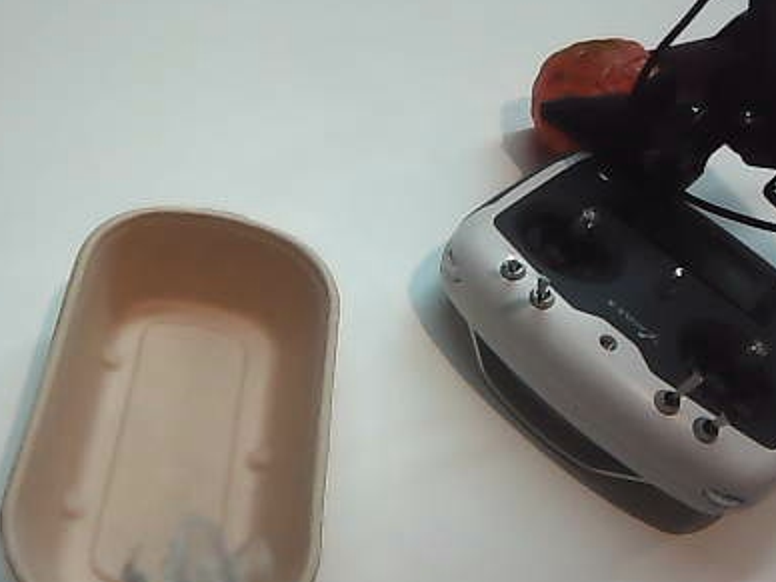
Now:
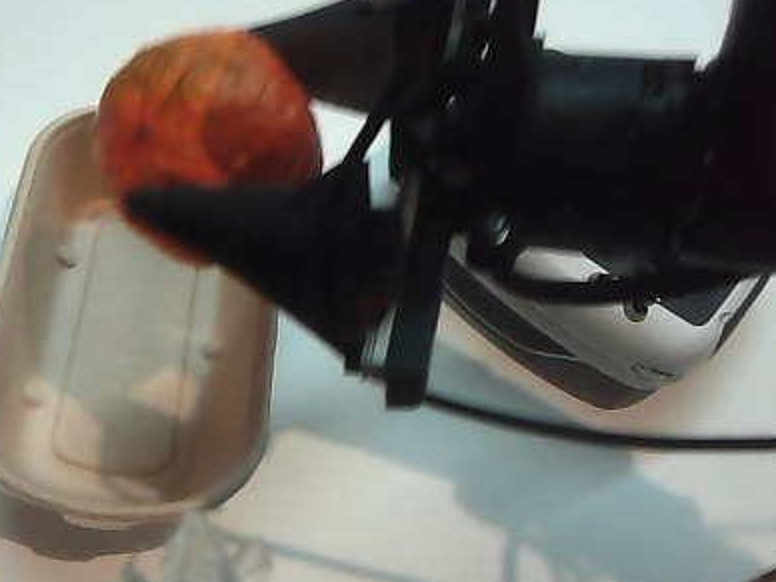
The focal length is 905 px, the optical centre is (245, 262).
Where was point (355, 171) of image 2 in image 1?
moved
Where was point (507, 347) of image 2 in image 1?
[566, 464]
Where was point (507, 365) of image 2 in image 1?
[566, 483]
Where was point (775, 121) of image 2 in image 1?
moved
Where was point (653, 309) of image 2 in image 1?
[724, 430]
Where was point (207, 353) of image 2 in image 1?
[253, 464]
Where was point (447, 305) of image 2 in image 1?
[504, 416]
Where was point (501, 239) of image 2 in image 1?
moved
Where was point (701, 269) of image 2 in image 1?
moved
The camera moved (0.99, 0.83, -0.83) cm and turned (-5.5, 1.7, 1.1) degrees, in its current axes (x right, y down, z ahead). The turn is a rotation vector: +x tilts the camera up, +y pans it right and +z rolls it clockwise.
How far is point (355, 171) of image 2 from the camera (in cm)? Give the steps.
In image 1: it moved, so can't triangulate
Estimated depth ≈ 24.3 cm
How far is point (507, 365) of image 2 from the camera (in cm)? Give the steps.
In image 1: (566, 483)
Lens distortion: small
Without the rotation = (566, 483) rotated by (5.5, -1.7, -1.1) degrees = (534, 385)
Parallax in x = 534 − 507 = 27 px
Pixels from centre = 534 − 245 = 289 px
Depth = (focal length × move right − pixels from centre × move ahead) ÷ parallax = (905 × 0.99 − 289 × (-0.83)) ÷ 27 = (895.95 − (-239.87)) ÷ 27 = 1135.82 ÷ 27 = 42.1 cm
